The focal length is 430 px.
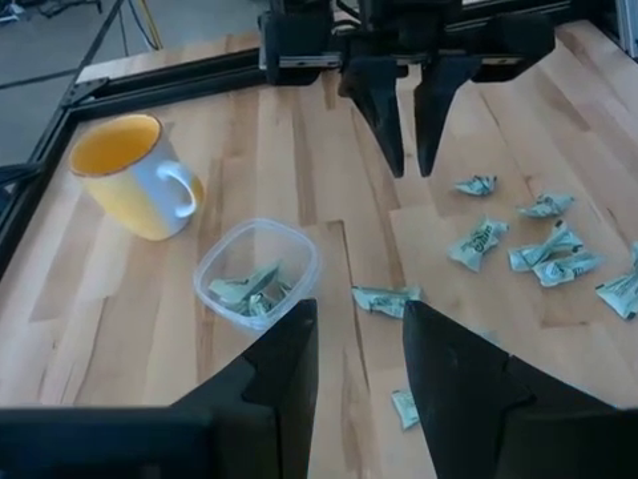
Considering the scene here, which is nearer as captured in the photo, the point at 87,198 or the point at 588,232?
the point at 588,232

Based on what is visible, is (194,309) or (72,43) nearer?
(194,309)

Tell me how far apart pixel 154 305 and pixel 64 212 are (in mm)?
202

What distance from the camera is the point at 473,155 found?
43.8 cm

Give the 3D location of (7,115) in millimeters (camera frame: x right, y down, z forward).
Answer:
(-1866, -743, 2572)

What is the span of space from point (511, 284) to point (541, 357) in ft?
0.204

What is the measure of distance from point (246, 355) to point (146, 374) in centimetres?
30.9

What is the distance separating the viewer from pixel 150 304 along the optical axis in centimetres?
38.8

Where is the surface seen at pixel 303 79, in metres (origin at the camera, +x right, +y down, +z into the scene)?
(-0.011, -0.114, 0.308)

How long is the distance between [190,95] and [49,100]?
2.554 m

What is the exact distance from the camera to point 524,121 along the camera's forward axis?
45.6 centimetres

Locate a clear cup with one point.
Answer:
[255, 272]

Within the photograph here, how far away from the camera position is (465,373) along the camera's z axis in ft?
0.227

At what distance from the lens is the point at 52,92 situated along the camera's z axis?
8.744ft

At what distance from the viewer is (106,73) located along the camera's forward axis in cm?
68.6

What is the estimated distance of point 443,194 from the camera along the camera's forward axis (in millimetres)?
410

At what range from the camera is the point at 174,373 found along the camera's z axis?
13.37 inches

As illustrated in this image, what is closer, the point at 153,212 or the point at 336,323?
the point at 336,323
